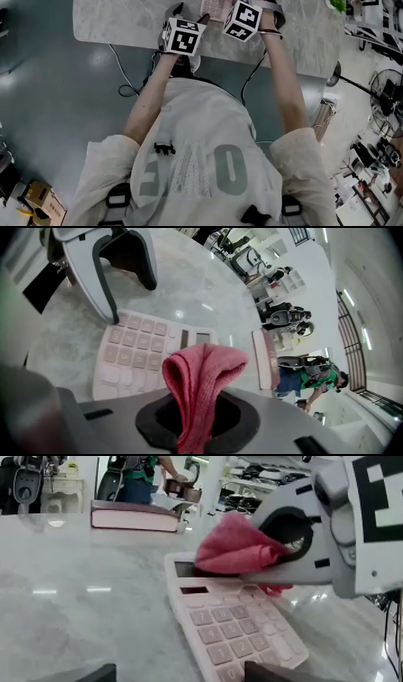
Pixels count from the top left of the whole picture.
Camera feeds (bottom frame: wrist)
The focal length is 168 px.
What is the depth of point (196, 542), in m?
0.426
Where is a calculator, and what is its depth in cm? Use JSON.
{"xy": [239, 629], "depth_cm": 14.1}
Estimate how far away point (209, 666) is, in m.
0.110
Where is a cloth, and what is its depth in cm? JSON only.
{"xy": [239, 548], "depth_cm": 15.7}
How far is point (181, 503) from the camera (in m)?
1.782
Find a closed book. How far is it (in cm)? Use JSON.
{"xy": [137, 516], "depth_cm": 38.2}
